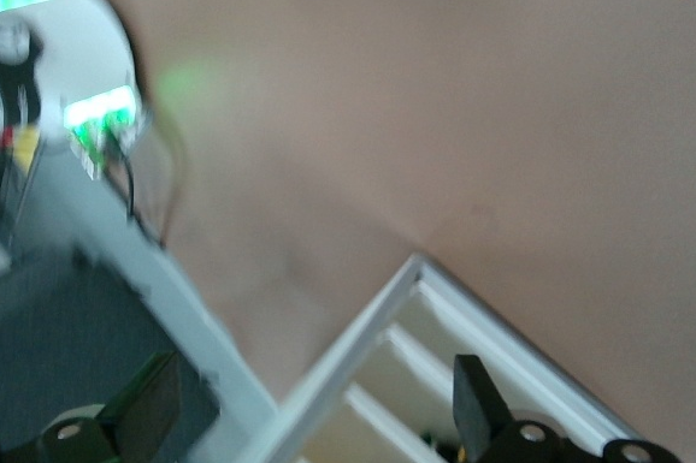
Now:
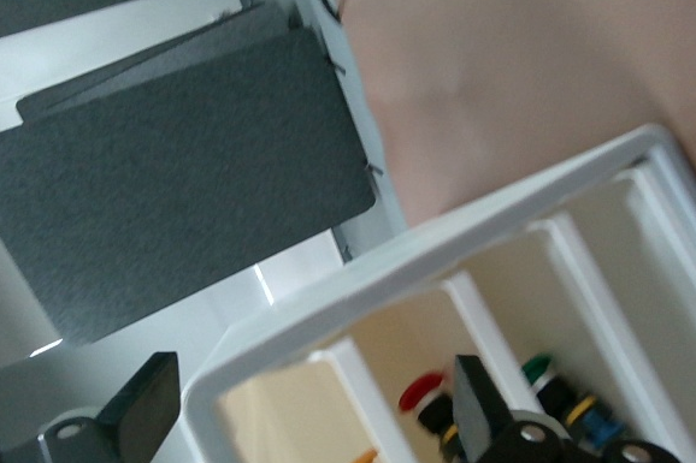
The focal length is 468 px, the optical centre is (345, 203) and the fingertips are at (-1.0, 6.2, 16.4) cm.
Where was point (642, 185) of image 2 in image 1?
[426, 290]
